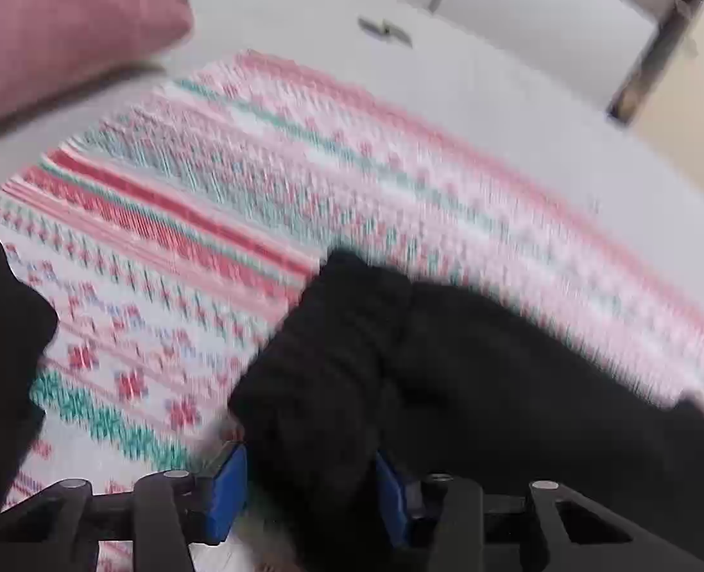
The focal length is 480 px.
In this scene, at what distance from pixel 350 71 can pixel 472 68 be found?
0.46 m

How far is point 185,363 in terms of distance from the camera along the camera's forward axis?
0.23 m

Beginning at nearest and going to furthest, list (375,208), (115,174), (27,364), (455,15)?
1. (27,364)
2. (115,174)
3. (375,208)
4. (455,15)

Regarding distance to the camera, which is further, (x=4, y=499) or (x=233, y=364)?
(x=233, y=364)

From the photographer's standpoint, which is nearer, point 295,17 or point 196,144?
point 196,144

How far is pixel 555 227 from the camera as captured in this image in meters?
0.53

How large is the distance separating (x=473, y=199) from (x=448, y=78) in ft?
1.42

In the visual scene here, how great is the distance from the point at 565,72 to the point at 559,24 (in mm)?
213

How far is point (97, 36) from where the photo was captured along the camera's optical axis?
34.4 centimetres

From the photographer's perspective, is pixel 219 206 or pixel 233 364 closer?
pixel 233 364

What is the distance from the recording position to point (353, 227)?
0.36 meters

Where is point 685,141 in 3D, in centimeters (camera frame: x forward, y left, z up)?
(216.7, -188.1, 88.2)

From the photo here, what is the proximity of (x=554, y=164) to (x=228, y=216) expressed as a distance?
0.58 m

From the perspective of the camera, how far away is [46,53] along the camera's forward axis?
1.006ft

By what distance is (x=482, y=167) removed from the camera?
1.814 ft

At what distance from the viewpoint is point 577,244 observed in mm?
526

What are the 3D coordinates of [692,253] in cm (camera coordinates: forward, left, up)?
(79.8, -68.8, 9.1)

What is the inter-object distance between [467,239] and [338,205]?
12.2cm

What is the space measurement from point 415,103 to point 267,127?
279mm

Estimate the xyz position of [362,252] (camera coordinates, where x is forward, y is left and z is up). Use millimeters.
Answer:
(346, -7, 24)

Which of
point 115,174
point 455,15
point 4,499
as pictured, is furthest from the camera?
point 455,15

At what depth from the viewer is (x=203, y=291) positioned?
26.7 cm

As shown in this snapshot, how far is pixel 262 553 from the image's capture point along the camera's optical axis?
17.0cm
